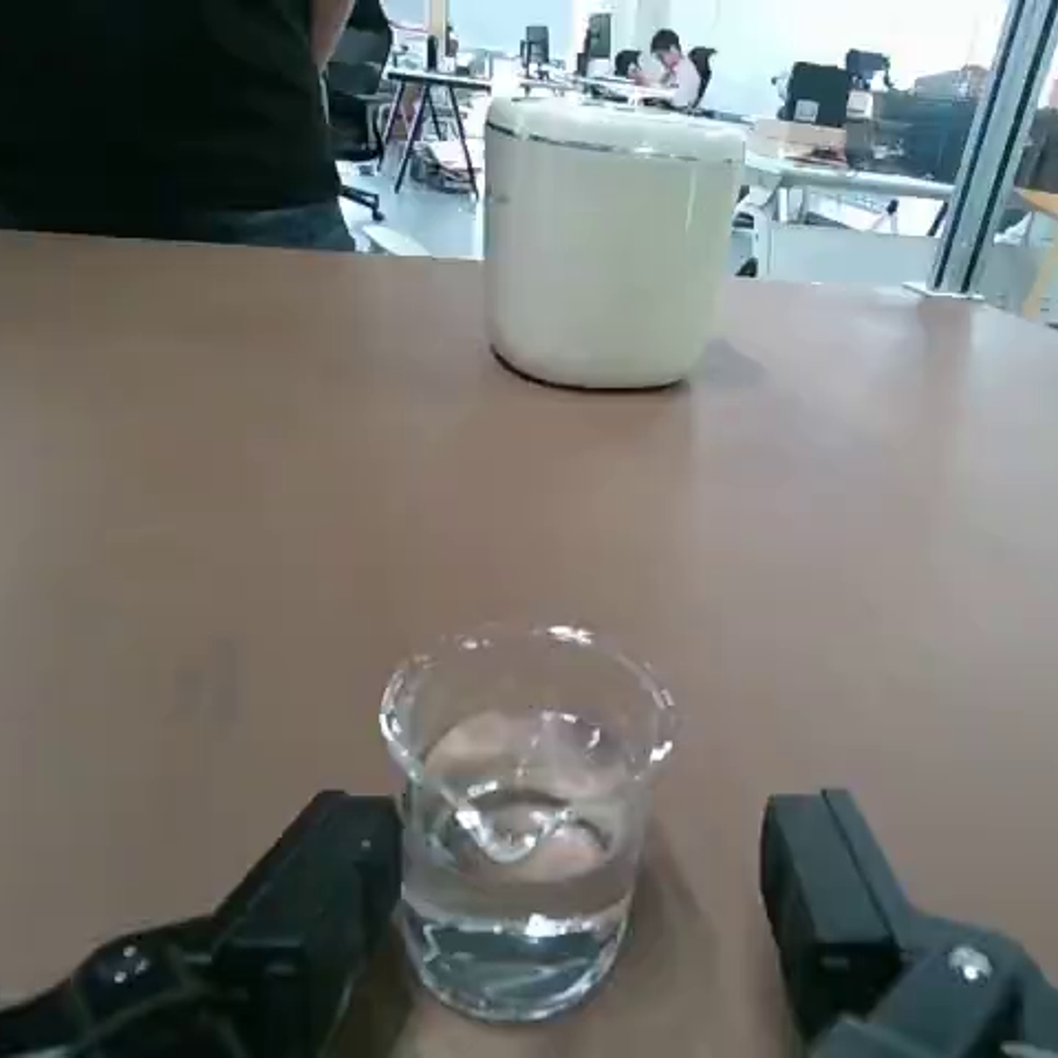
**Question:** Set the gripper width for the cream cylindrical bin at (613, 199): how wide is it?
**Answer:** 129 mm

